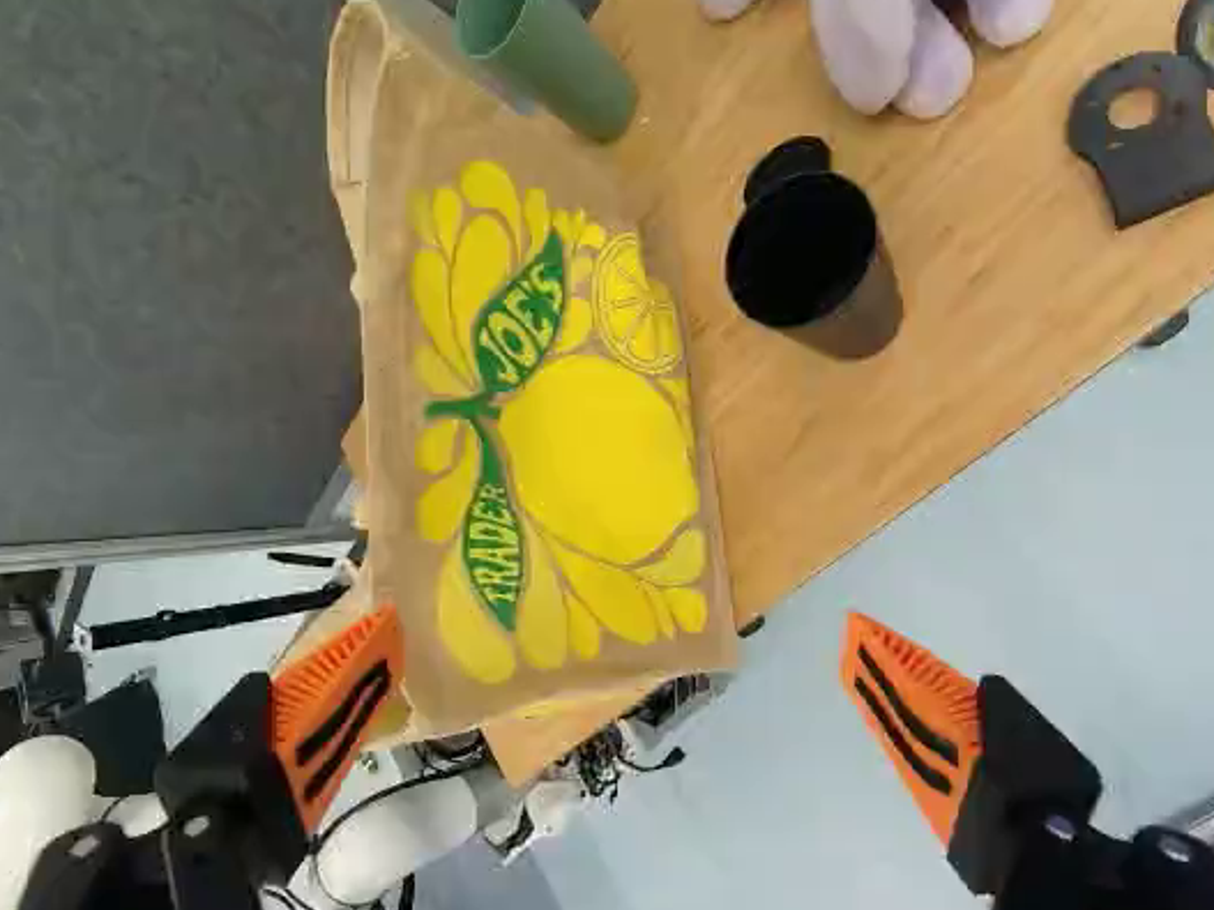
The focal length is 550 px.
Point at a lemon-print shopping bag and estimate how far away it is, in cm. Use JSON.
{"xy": [540, 512], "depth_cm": 41.2}
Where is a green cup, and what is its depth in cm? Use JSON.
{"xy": [519, 28], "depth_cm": 43.0}
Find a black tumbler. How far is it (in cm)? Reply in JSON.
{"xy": [812, 275], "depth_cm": 41.2}
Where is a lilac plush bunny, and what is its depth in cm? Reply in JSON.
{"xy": [892, 51], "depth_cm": 35.5}
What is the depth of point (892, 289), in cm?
36.4
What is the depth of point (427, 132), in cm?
33.6
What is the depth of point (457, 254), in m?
0.369
